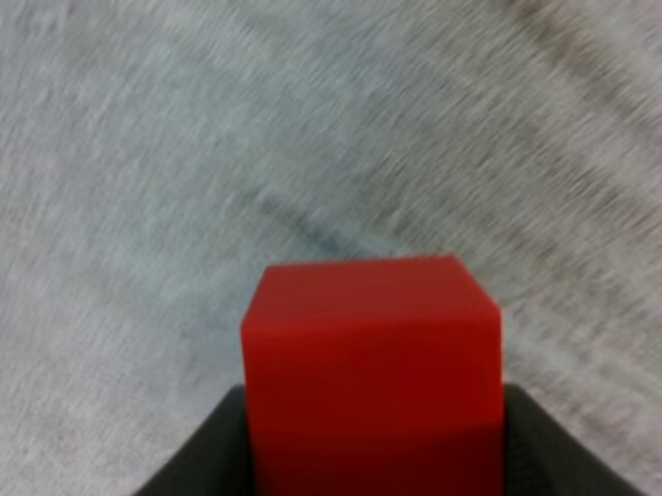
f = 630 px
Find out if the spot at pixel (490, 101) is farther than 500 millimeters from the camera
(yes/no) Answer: No
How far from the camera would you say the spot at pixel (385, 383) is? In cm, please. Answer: Estimated at 10.1 centimeters.
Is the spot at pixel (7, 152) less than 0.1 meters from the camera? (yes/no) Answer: No
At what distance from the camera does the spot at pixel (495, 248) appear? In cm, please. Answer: I'd say 25.8 centimeters.
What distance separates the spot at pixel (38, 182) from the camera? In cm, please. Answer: Roughly 25.2 centimeters.
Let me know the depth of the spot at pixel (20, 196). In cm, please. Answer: It's 25.3 centimeters away.
